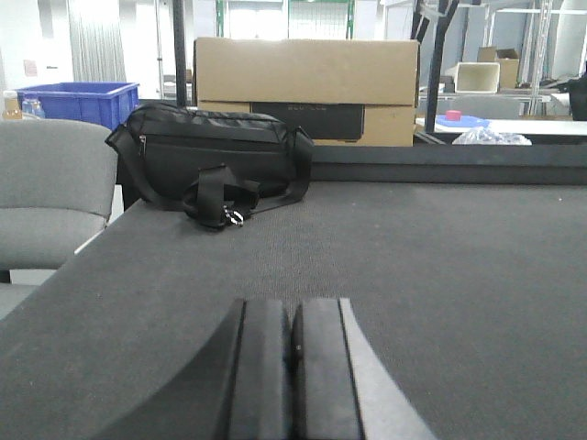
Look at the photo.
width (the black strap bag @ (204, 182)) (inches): 13
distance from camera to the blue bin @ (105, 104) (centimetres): 144
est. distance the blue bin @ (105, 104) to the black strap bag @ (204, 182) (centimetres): 93
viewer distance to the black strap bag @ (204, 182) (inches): 26
